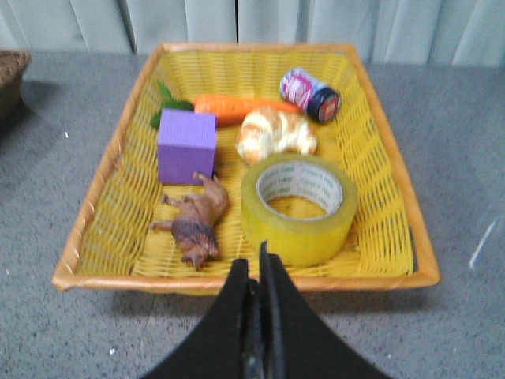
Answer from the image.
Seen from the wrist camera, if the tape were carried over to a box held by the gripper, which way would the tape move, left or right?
left

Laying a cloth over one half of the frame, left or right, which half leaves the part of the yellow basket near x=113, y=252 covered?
left

